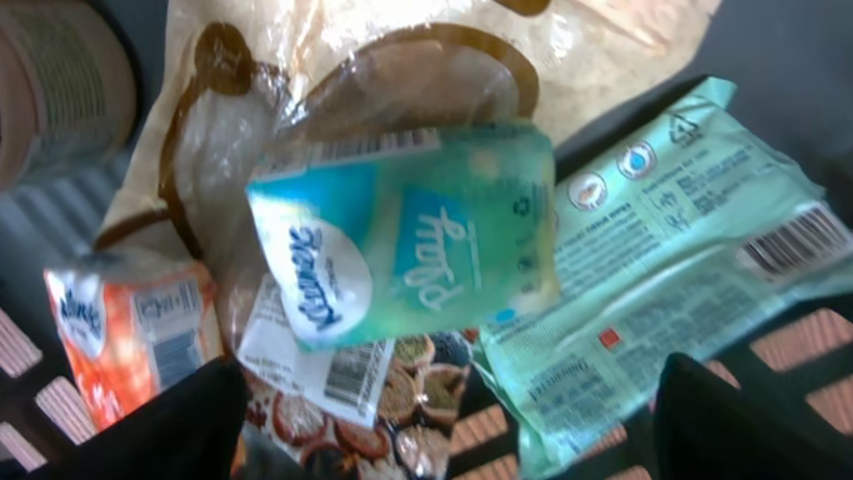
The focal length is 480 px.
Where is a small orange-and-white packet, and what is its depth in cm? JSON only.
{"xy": [131, 295], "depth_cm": 13.3}
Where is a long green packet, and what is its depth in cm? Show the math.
Location: (704, 240)
Edges: (476, 362), (807, 179)
Size in the image = √((807 - 476)² + (362 - 179)²) = 378 px
Real size ≈ 11.5 cm
Distance = focal length · real size / size in the image = 480 · 11.5 / 378 = 14.6 cm
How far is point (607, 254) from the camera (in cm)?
15.5
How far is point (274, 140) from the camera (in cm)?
15.5
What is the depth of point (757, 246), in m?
0.14
